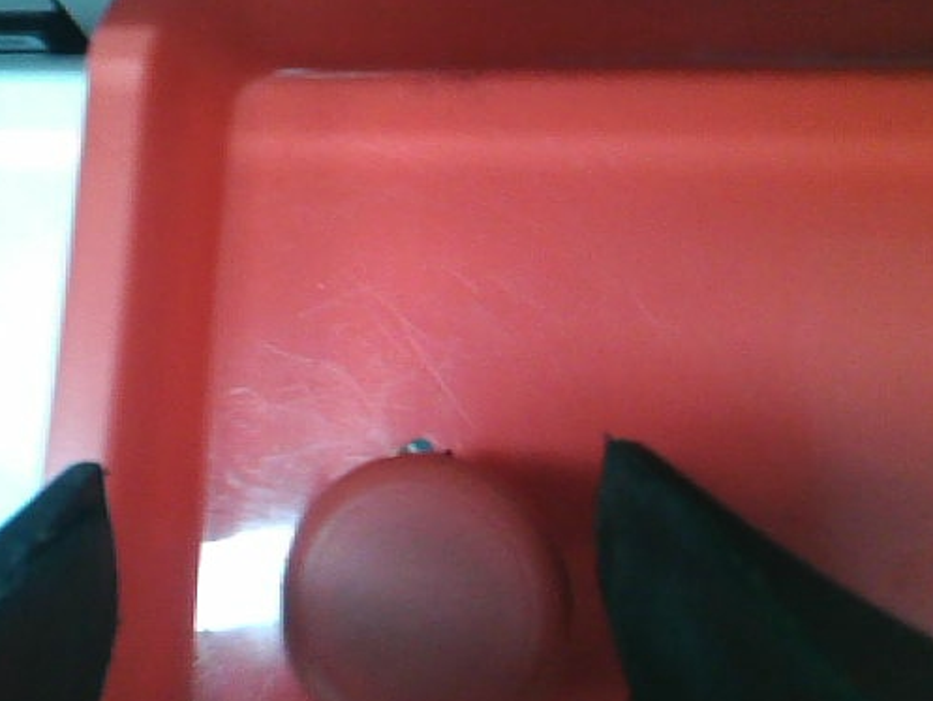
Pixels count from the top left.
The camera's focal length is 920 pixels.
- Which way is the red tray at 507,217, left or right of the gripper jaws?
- It's right for the red tray at 507,217.
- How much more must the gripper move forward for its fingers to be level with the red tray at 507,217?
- About 0.099 m, forward only.
